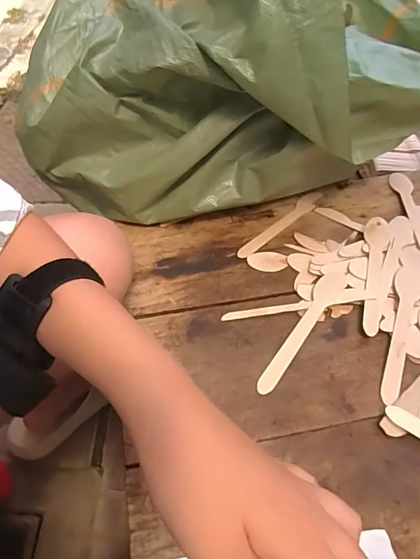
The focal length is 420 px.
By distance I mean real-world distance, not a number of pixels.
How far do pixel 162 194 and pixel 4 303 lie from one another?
0.266 meters

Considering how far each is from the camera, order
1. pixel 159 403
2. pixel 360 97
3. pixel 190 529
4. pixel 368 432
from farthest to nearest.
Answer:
pixel 360 97
pixel 368 432
pixel 159 403
pixel 190 529

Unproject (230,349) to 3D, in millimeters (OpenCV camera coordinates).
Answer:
(18, 64, 426)

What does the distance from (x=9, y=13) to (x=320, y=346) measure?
229.1 centimetres

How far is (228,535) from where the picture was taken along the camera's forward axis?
205 millimetres

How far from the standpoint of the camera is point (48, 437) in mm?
684

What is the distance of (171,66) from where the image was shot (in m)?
0.386

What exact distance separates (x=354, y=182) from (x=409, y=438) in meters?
0.330

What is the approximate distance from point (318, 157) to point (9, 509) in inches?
27.56

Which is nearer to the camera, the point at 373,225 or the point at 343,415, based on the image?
the point at 343,415

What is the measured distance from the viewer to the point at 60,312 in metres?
0.257

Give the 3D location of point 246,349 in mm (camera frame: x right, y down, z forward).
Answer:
(33, 63, 427)

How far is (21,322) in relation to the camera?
0.270 metres

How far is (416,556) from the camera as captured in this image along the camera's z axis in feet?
1.100

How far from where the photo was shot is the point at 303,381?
0.410m

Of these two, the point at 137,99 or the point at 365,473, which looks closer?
the point at 365,473

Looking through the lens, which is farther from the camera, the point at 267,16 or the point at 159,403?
the point at 267,16

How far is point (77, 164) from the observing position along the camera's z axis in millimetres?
485

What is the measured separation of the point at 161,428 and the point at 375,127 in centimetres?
41.1

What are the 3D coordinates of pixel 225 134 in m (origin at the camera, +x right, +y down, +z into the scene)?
(0.016, -0.162, 0.442)

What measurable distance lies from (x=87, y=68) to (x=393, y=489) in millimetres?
481

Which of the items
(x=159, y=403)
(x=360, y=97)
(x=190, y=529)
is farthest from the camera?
(x=360, y=97)

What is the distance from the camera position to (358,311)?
45.3 cm
